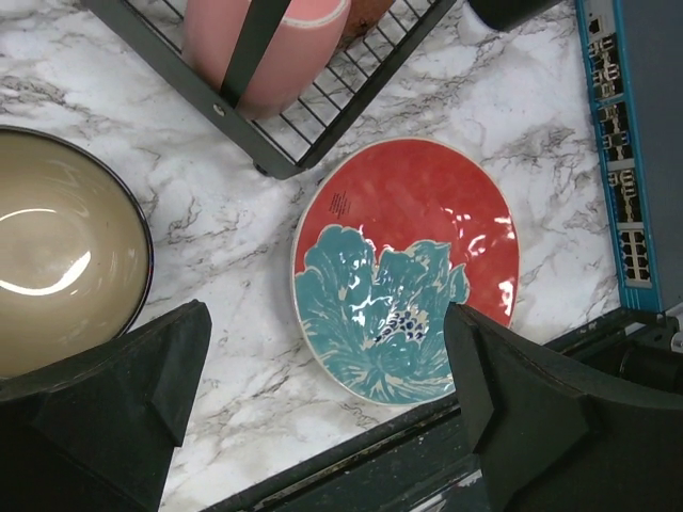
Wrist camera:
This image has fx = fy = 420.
Project the fingertip-to-rack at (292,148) vector onto the approach axis: how long is it?
Options: 18.7 centimetres | 12.1 centimetres | 7.8 centimetres | 29.0 centimetres
Answer:
18.7 centimetres
need to line the fingers up with the rack, which way, left or right?
Options: right | left
Answer:
left
